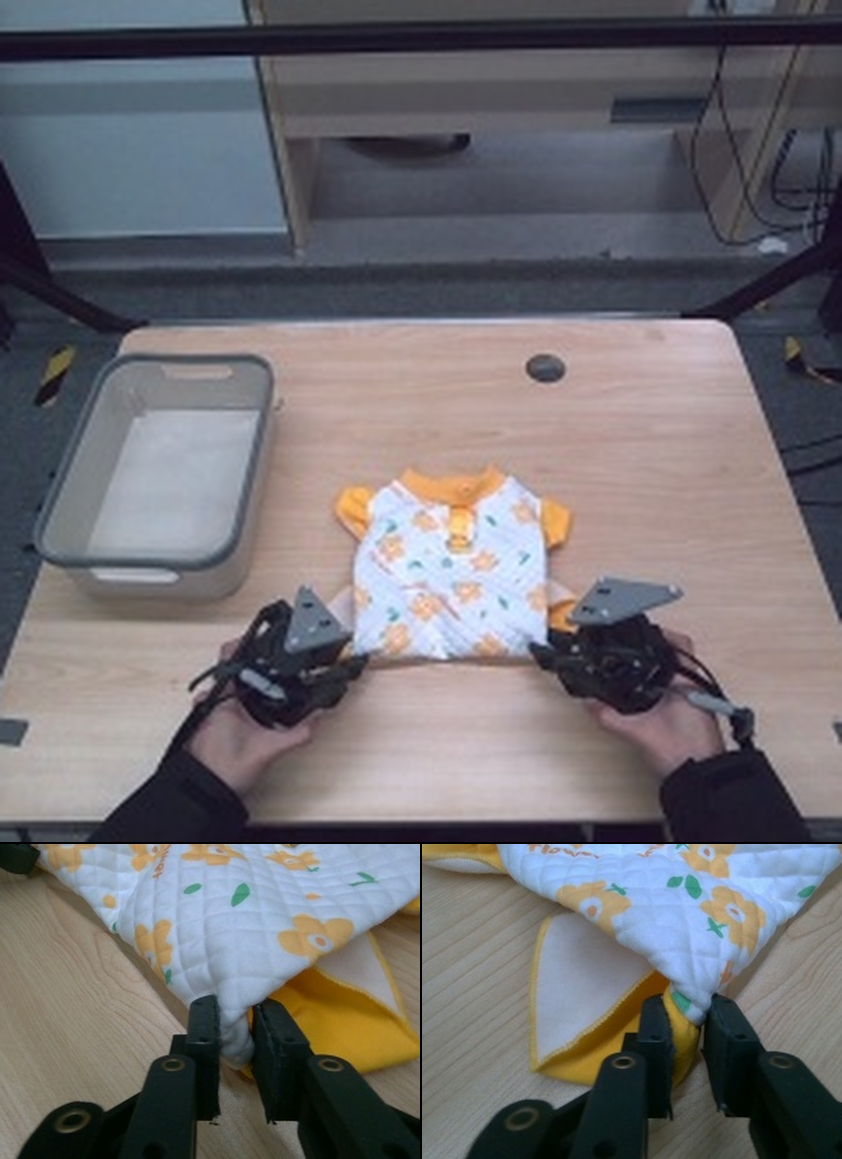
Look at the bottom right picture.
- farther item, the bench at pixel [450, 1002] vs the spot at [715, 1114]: the bench at pixel [450, 1002]
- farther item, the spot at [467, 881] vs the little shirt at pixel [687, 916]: the spot at [467, 881]
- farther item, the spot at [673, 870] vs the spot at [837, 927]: the spot at [837, 927]
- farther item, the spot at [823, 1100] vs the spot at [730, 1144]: the spot at [730, 1144]
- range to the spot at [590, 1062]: 0.095 m
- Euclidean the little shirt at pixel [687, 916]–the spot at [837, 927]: 0.097 m
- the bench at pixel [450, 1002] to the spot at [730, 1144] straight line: 0.133 m
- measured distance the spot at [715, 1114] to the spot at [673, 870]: 0.090 m
